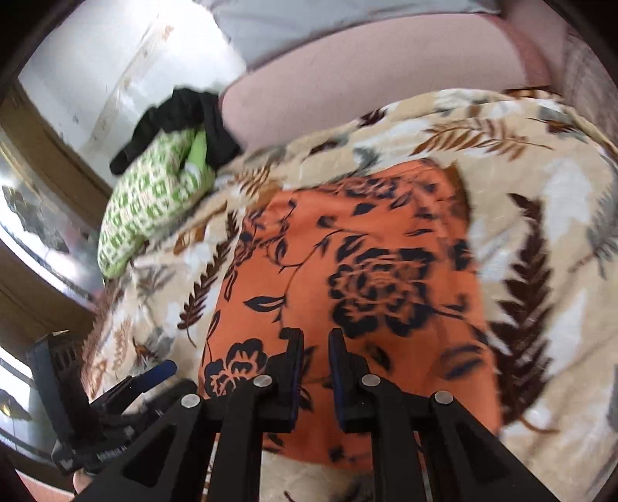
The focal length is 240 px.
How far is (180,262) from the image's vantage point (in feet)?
1.29

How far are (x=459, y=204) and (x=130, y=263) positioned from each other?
2.520 feet

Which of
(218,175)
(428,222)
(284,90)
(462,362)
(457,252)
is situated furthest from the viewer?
(218,175)

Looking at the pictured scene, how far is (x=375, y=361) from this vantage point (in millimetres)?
127

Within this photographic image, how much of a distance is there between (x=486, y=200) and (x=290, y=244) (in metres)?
0.20

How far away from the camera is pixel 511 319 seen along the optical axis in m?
0.13

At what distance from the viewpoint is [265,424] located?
0.215 feet

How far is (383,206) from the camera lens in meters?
0.19

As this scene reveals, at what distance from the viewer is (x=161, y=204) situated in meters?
0.42

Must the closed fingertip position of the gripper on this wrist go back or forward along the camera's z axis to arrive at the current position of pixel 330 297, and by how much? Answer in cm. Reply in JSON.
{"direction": "forward", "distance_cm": 3.0}

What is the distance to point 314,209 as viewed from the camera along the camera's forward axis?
0.748ft

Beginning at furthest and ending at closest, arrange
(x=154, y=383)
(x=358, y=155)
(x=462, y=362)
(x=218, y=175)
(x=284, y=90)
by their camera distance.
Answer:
1. (x=218, y=175)
2. (x=284, y=90)
3. (x=358, y=155)
4. (x=154, y=383)
5. (x=462, y=362)

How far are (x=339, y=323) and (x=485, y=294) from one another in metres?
0.12

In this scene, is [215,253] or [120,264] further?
[120,264]

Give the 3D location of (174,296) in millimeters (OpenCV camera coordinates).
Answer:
(-238, 42, 358)

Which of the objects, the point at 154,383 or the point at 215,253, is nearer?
the point at 154,383

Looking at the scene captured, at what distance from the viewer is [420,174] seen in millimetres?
190

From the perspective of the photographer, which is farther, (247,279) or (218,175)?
(218,175)

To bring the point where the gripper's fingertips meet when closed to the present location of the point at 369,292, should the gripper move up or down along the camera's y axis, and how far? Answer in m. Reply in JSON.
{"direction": "up", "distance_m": 0.023}

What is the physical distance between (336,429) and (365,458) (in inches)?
0.97

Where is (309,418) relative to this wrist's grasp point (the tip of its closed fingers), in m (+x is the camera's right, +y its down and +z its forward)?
(-0.003, 0.049, -0.009)

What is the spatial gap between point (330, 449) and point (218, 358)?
0.365 ft

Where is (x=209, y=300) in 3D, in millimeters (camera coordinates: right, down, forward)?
(-142, 39, 306)

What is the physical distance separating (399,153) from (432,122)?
8.6cm

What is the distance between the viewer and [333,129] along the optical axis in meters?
0.37

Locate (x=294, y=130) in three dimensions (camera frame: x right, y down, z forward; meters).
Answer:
(-0.035, -0.270, 0.395)

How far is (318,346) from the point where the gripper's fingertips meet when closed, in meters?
0.02
